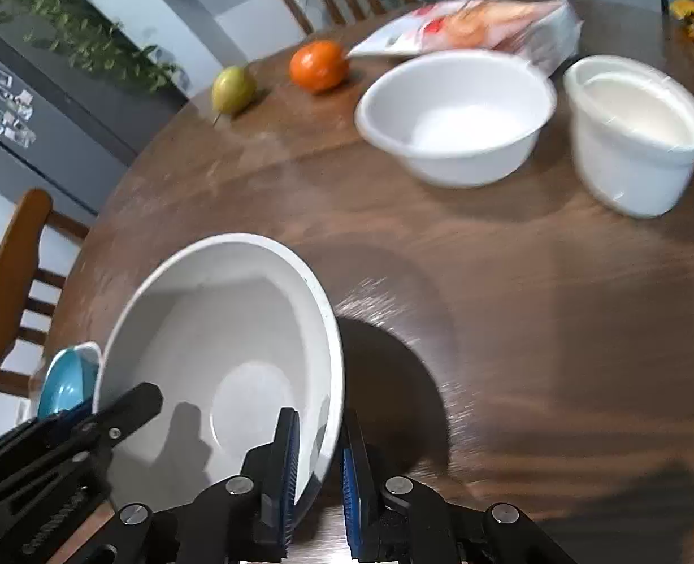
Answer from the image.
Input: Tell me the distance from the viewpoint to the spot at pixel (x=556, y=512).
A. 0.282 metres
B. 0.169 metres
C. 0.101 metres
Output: C
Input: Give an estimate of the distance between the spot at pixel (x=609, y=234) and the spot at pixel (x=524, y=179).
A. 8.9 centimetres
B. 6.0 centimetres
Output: B
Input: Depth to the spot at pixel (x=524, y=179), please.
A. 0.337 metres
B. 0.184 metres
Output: B
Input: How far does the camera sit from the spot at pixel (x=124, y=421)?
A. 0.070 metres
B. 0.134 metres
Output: B
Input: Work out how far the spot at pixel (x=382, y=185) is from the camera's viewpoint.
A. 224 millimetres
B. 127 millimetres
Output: A
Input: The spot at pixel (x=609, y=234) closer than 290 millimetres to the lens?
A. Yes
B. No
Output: A
